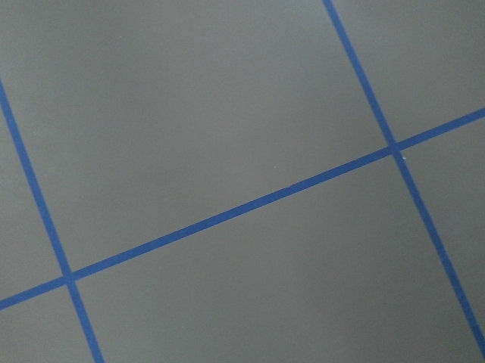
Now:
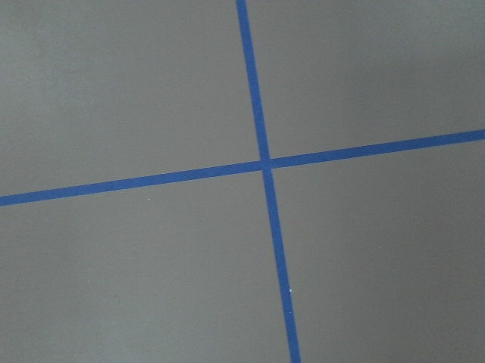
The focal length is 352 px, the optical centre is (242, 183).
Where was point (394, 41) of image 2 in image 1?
[123, 157]
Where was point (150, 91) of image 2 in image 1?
out of view
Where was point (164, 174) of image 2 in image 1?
out of view
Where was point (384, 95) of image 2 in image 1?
[126, 205]
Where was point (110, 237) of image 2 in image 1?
out of view
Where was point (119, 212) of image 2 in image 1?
out of view
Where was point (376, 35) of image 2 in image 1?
[106, 156]
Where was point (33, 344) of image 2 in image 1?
out of view
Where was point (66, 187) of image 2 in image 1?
out of view
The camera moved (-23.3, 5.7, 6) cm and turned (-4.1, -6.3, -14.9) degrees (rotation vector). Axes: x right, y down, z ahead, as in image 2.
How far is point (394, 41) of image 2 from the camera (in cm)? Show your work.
In image 1: (123, 157)
Lens distortion: small
Corrected for the turn = (123, 157) rotated by (4.1, 6.3, 14.9) degrees = (177, 109)
Parallax in x = 177 − 394 = -217 px
Pixels from centre = 177 − 242 = -65 px
Depth = (focal length × move right − pixels from centre × move ahead) ÷ parallax = (352 × (-23.3) − (-65) × 6) ÷ (-217) = (-8201.6 − (-390)) ÷ (-217) = -7811.6 ÷ (-217) = 36.0 cm
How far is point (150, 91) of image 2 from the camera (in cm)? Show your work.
In image 1: out of view, so can't triangulate
Depth by eye ≈ 37.1 cm
